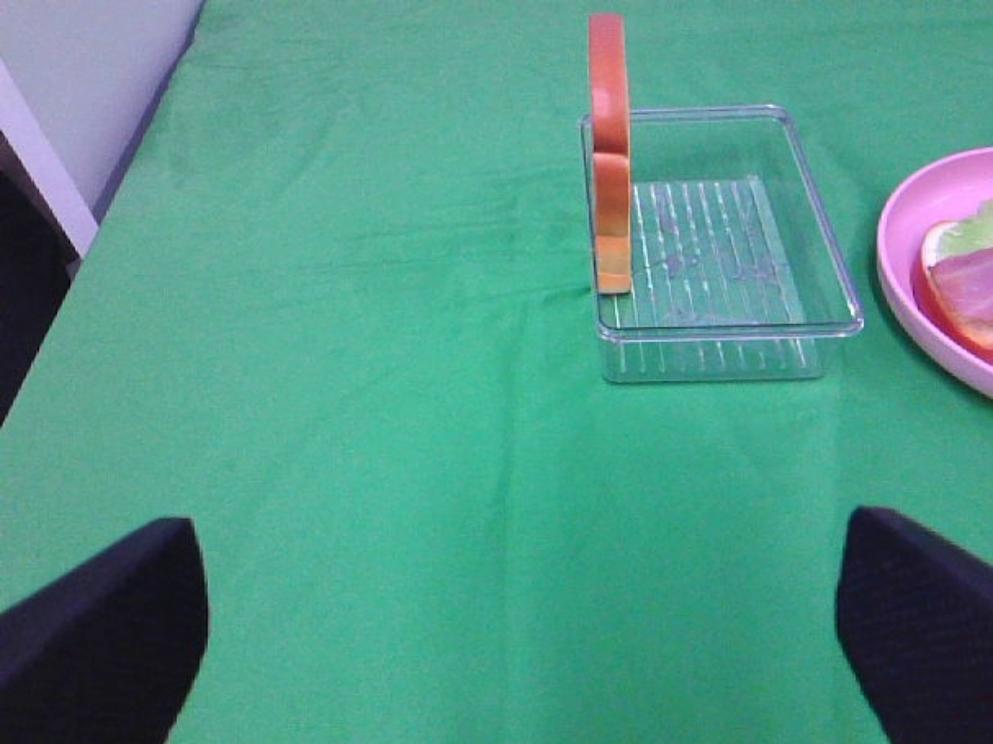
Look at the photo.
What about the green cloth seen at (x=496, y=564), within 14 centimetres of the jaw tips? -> nope
